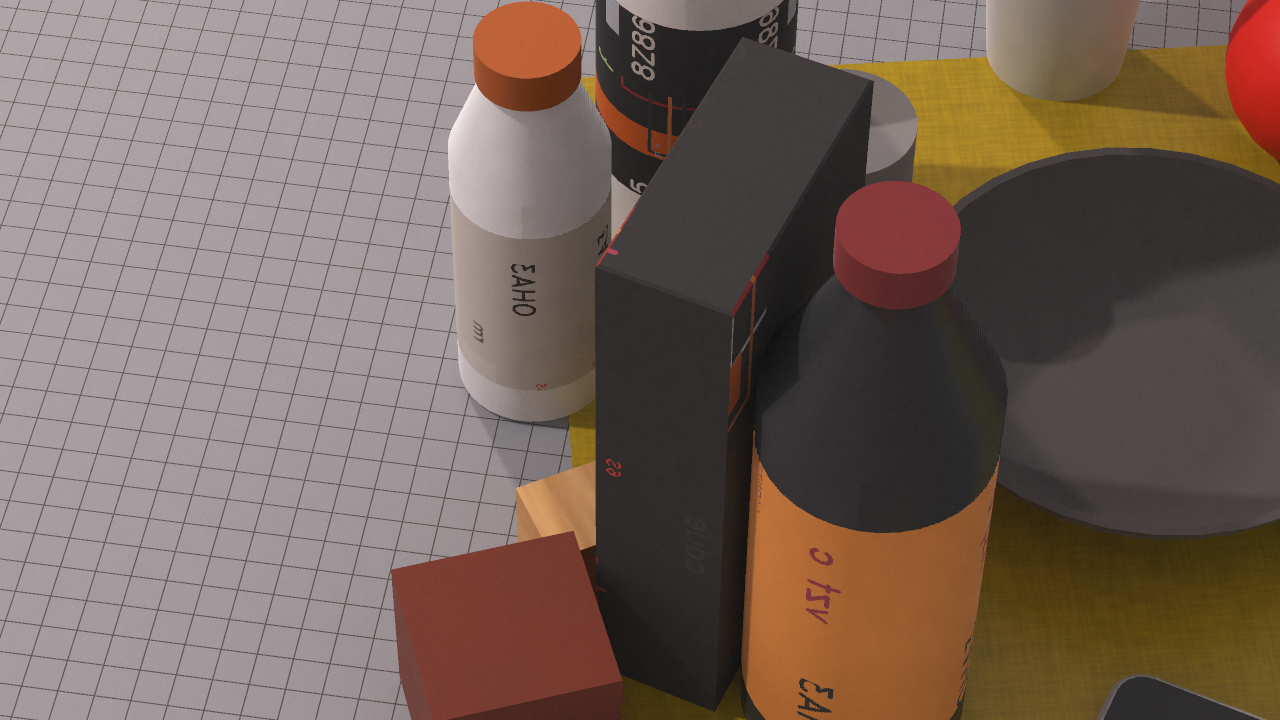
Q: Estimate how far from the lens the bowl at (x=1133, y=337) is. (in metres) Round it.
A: approx. 1.04 meters
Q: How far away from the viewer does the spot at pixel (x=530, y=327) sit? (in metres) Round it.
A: approx. 0.99 meters
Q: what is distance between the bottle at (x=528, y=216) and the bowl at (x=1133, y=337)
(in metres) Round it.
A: approx. 0.21 meters
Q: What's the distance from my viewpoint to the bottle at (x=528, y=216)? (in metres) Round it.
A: approx. 0.95 meters
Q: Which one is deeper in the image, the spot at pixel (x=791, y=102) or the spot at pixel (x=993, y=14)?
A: the spot at pixel (x=993, y=14)
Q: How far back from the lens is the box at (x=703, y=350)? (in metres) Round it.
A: approx. 0.84 meters
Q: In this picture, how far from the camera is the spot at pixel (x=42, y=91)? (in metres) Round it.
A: approx. 1.12 meters
